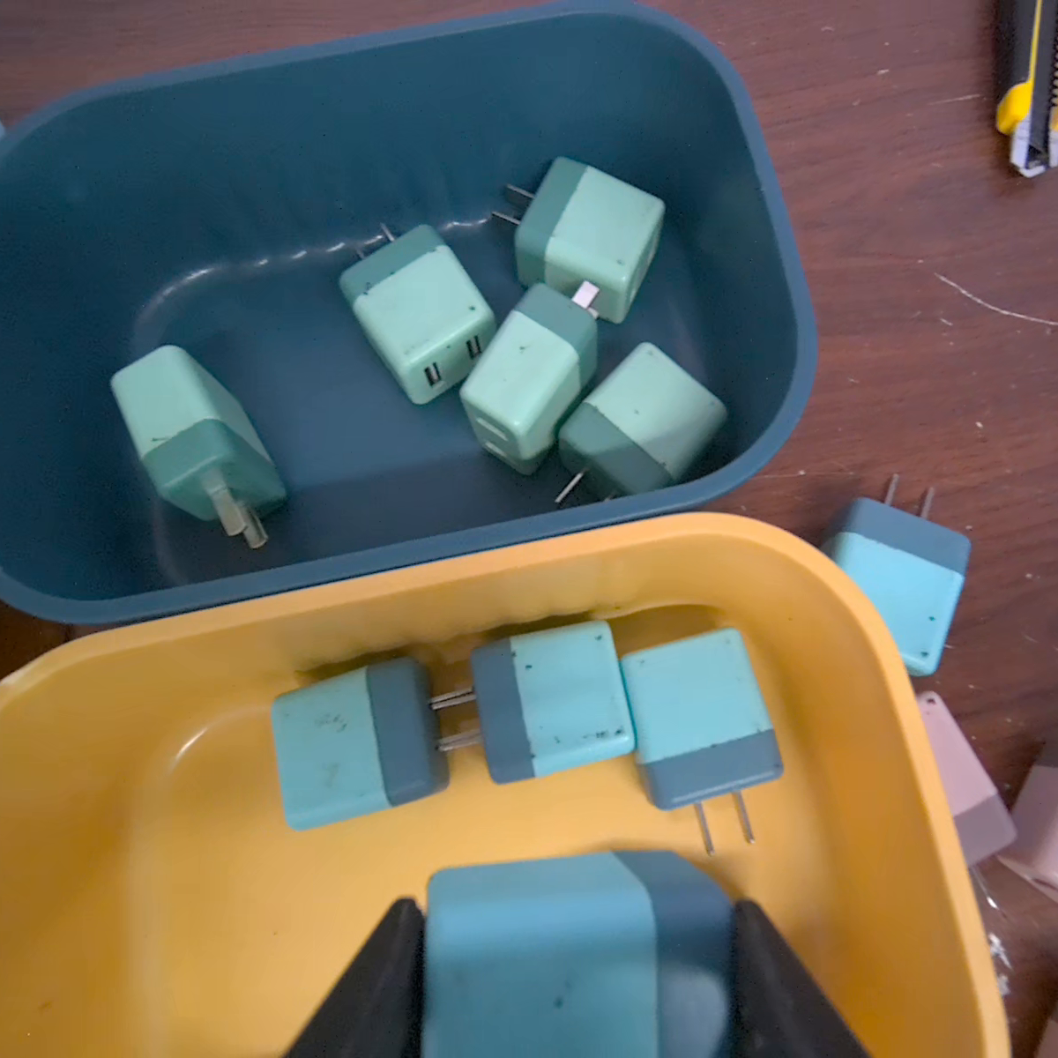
Input: To set a cup down as far from the dark teal bin @ column 170, row 211 as possible, which side of the image should it go on, left or right?
Output: Right
Input: Scanning the photo from top to bottom, which of the pale blue block @ column 323, row 718 or the teal-blue plug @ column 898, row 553 would you reach last?
Output: The pale blue block
Input: Should a gripper that must stay clear of the teal-blue plug avoid moving left from the pale blue block @ column 323, row 718, as seen by the camera?
Output: No
Input: Suppose an object were set at the exact midpoint of the teal-blue plug and the pale blue block @ column 323, row 718. Would it show up right of the teal-blue plug in the image?
Output: No
